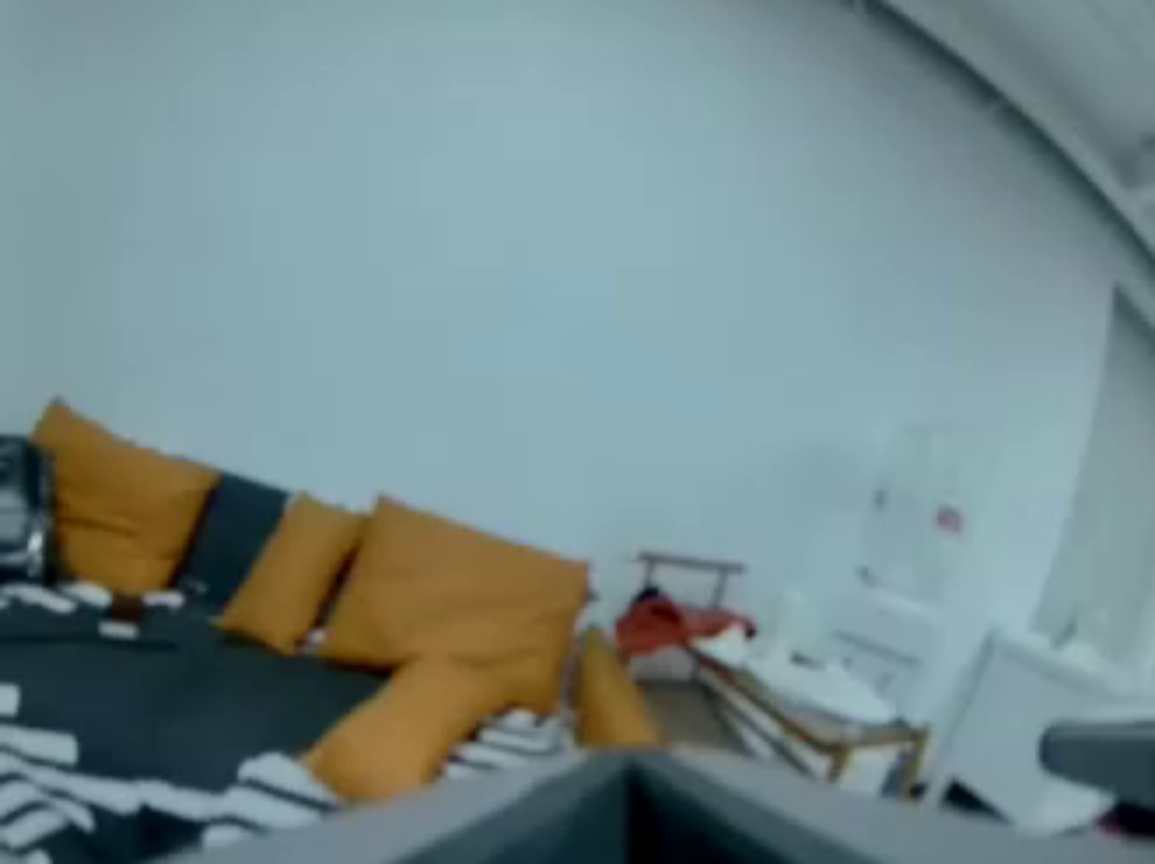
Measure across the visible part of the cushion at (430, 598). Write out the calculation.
Physical span ≈ 48.9 cm
Endpoints: (351, 577), (567, 636)
Span in pixels = √((567 - 351)² + (636 - 577)²) = 224 px
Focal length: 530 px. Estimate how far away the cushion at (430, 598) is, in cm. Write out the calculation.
Distance from the camera = focal length × physical span / span in pixels = 530 × 48.9 / 224 = 115.7 cm
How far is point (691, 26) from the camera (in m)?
1.227
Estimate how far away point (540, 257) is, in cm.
123.5
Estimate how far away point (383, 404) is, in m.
1.195
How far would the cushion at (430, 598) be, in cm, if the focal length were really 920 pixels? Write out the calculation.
Distance from the camera = focal length × physical span / span in pixels = 920 × 48.9 / 224 = 200.8 cm
